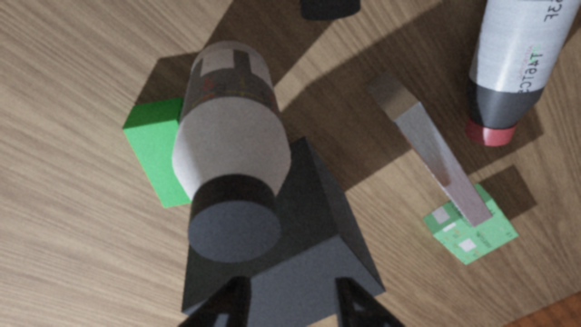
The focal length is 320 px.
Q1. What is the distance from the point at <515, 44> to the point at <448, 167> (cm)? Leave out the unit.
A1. 7.9

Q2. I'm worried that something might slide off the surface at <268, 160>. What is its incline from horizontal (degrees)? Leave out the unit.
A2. 65

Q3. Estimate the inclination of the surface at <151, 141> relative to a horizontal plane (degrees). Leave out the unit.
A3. 0

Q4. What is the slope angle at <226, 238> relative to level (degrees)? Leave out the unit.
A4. 0

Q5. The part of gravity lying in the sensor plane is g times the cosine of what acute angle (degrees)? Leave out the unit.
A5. 51

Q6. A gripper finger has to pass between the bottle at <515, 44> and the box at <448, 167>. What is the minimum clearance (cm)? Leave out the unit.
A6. 1.8

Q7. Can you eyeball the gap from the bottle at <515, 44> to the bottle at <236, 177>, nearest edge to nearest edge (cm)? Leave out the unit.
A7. 12.9

